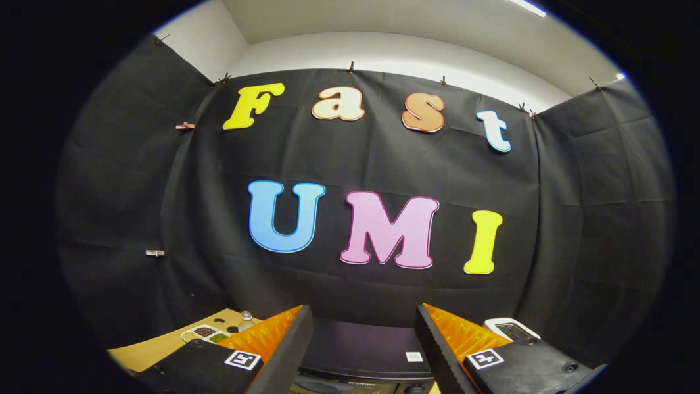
What distance is there between the toaster oven @ 365,369 and the point at 269,150 in metres? Leave out the unit.
0.931
Which of the toaster oven @ 365,369 and the point at 269,150 is at the front, depth-wise?
toaster oven @ 365,369
What's the distance to the point at 292,227 from the camera position in metres? Leave out the unit.
0.803
What's the camera depth reading for the point at 227,215 in metres? Leave out the unit.
0.825
From the camera's point of view, is the point at 472,114 more than 0.4m away?
Yes
Guess how far the point at 210,223 is from the lens. (in metres) Leave out the unit.
0.802
If I'm looking through this camera, how far away is the point at 279,134 in metres? Leave out the unit.
0.898
